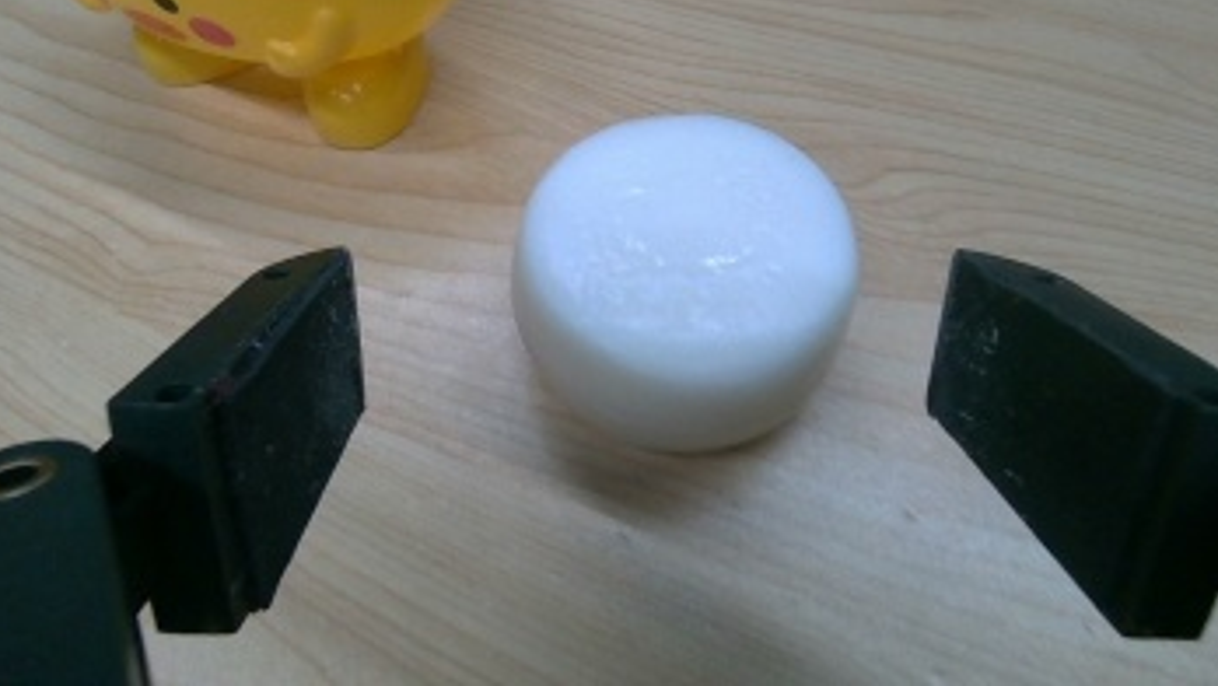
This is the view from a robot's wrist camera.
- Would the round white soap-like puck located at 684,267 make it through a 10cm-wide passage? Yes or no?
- Yes
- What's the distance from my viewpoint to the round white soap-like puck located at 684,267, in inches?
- About 5.3in from the camera.
